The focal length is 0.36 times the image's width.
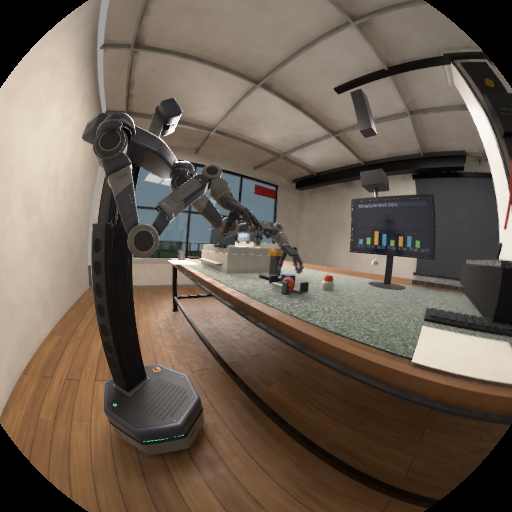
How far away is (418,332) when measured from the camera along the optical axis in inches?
15.06

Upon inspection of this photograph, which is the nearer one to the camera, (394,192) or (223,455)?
(223,455)

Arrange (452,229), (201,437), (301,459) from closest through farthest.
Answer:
(301,459) → (201,437) → (452,229)

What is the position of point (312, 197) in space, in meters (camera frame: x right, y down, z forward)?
(1.682, -1.741, 5.129)

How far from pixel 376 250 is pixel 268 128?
8.910 feet

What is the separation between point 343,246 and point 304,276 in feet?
11.015

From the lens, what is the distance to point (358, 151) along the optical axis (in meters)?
2.913

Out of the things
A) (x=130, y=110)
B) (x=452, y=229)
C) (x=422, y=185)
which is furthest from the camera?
(x=422, y=185)

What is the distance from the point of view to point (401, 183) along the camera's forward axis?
295.9cm

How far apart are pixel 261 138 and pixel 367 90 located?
2150mm

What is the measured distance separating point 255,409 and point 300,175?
5.201 m

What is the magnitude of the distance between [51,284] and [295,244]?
5.673 m

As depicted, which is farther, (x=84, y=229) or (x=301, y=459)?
(x=84, y=229)

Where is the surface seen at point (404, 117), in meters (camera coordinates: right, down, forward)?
(2.086, -1.945, 1.448)

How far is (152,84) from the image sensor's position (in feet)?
4.560

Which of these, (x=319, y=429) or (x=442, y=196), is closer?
(x=319, y=429)

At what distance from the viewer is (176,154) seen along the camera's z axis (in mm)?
3304

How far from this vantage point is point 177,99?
1817mm

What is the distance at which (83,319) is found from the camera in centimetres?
144.4

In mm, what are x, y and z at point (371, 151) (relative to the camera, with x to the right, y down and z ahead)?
(2311, -2091, 2769)

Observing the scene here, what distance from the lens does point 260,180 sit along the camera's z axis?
458.8cm

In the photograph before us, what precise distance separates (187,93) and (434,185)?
466.9 cm

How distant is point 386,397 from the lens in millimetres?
795
